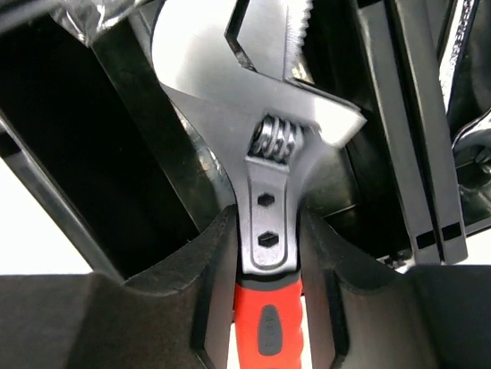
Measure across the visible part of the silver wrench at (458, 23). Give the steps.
True size ≈ 1.1 cm
Opposite edges: (450, 21), (471, 27)
Size in pixels = sqrt((471 - 450)^2 + (27 - 21)^2) = 22 px
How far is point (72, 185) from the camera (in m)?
0.114
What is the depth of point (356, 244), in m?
0.184
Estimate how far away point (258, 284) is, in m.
0.135
